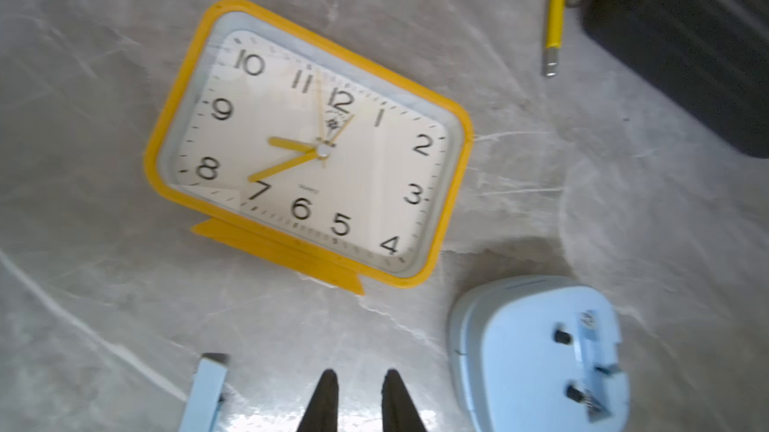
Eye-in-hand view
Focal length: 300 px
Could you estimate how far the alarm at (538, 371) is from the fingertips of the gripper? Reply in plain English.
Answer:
About 4.8 inches.
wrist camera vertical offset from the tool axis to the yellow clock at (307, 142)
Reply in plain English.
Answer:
I'd say 2.0 inches up.
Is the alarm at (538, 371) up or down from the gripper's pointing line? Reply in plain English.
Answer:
It's down.
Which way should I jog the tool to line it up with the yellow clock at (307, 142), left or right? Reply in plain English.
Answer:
Left, no doubt.
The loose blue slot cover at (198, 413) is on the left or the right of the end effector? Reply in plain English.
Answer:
Left, no doubt.
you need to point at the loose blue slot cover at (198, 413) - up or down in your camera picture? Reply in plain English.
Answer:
Needs to go down.
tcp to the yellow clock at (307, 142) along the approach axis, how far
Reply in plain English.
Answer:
Around 3.8 inches forward.
